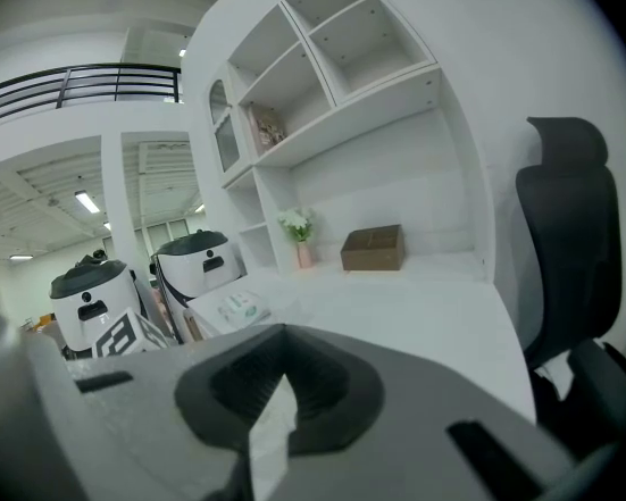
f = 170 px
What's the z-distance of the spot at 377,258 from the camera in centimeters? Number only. 54.0
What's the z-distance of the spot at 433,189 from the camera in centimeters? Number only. 52.1
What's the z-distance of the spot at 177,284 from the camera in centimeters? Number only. 90.0
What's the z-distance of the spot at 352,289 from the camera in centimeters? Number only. 49.6
